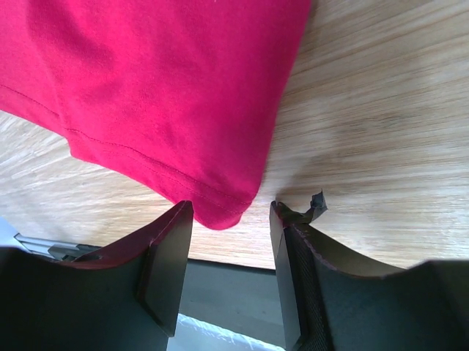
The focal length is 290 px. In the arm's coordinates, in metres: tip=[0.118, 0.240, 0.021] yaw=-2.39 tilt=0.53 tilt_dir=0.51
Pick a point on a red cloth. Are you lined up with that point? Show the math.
Red cloth: pixel (162, 91)
Where the gripper would land: (235, 202)
Error right in the picture ≈ -0.037 m
Error up in the picture ≈ 0.055 m
Picture right, in the arm's axes = (cos(yaw), sin(yaw)) = (cos(-2.39), sin(-2.39)) = (-0.731, -0.683)
Picture up, in the arm's axes = (-sin(yaw), cos(yaw)) = (0.683, -0.731)
Move = error right × picture right + error up × picture up = -0.037 × (-0.731, -0.683) + 0.055 × (0.683, -0.731) = (0.065, -0.015) m
New position = tip + move = (0.118, 0.240) + (0.065, -0.015) = (0.183, 0.225) m
Distance to move = √(0.065² + (-0.015)²) = 0.067 m
Lined up (within 0.02 m)? 0.067 ≥ 0.02, so no
